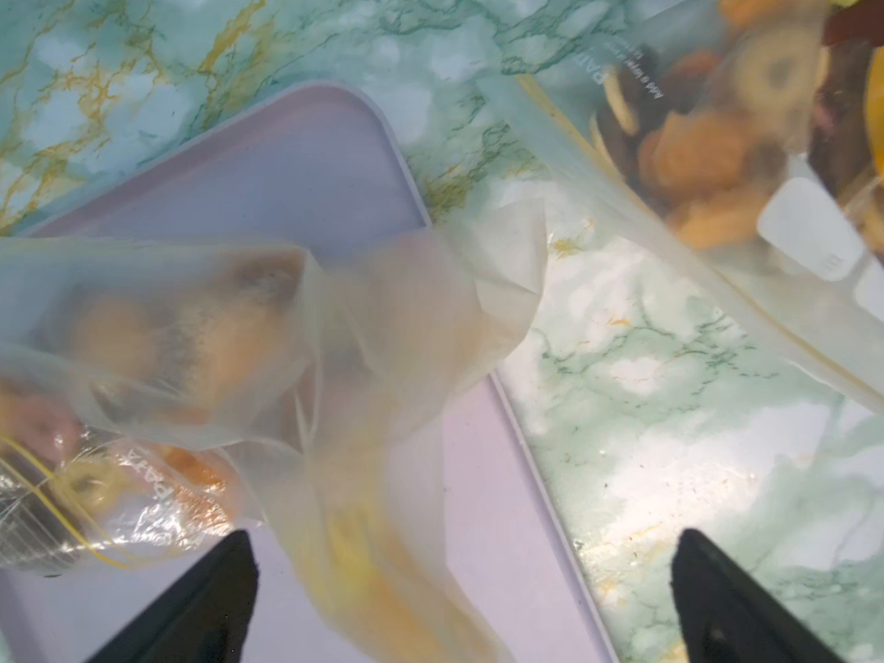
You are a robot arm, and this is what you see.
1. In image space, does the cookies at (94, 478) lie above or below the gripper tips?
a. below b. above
b
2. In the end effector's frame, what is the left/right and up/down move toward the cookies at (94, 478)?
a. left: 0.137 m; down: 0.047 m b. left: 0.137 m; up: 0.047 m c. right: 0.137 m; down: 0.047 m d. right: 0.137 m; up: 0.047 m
a
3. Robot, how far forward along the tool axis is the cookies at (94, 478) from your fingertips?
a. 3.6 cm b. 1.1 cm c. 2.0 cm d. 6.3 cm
d
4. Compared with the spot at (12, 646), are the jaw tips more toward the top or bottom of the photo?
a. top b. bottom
a
